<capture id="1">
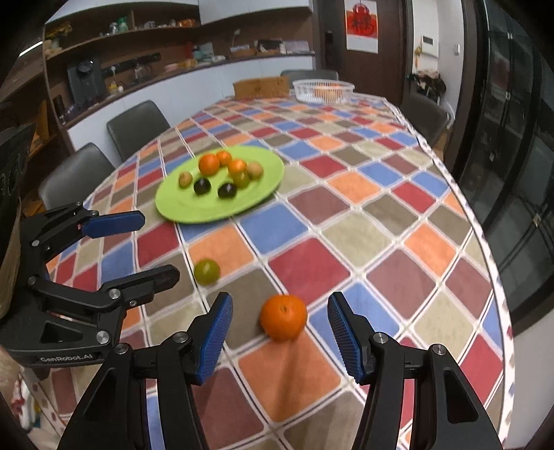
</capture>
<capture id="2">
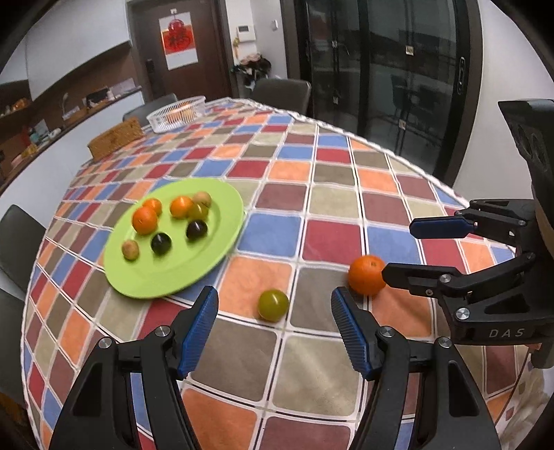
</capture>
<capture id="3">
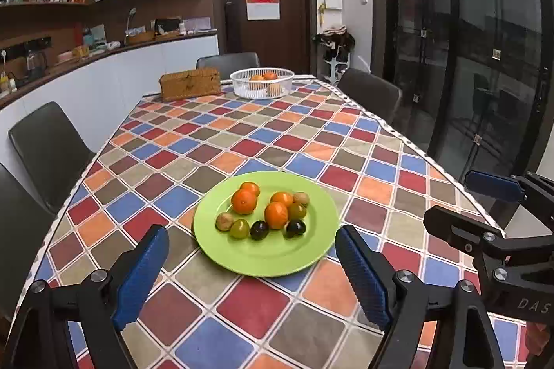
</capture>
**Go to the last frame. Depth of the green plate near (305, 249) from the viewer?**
Approx. 309 millimeters

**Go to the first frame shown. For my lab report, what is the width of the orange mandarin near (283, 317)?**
Approx. 41 millimeters

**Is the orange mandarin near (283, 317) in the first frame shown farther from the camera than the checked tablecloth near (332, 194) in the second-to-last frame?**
Nope

